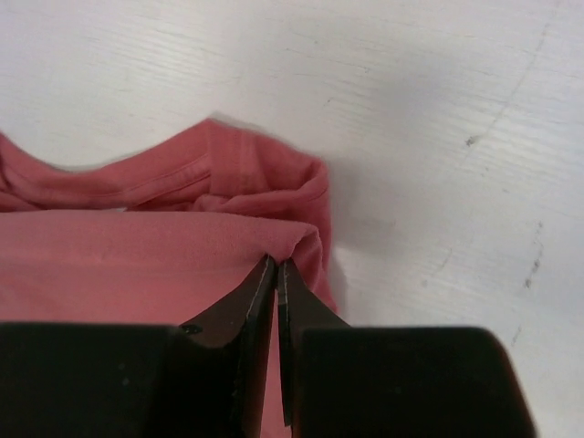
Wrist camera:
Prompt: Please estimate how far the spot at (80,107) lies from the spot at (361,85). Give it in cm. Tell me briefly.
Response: 16.1 cm or so.

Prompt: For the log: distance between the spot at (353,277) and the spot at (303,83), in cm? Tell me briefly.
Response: 10.2 cm

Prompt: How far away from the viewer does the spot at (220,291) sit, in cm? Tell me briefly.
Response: 19.3 cm or so.

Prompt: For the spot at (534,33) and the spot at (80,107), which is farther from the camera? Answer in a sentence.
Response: The spot at (80,107) is further.

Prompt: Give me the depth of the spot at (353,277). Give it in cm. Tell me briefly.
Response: 19.2 cm from the camera.

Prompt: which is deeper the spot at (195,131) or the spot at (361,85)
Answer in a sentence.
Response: That would be the spot at (195,131).

